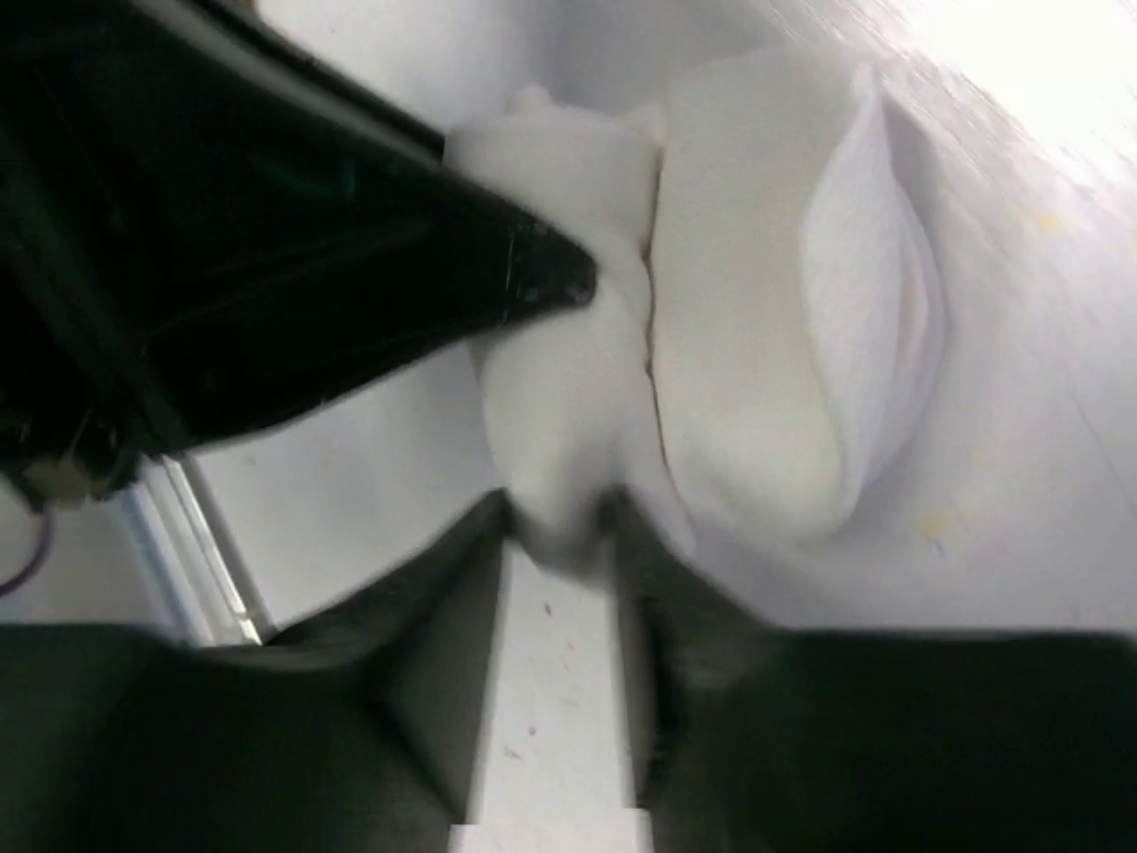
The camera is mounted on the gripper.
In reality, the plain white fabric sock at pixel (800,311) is 51 millimeters wide.
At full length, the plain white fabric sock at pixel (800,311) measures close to 87 millimeters.
